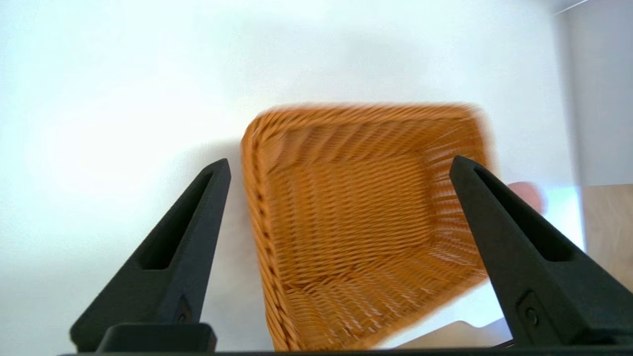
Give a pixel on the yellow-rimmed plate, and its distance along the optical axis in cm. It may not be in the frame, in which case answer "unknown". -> unknown
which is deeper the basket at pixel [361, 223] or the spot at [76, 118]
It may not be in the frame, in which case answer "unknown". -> basket at pixel [361, 223]
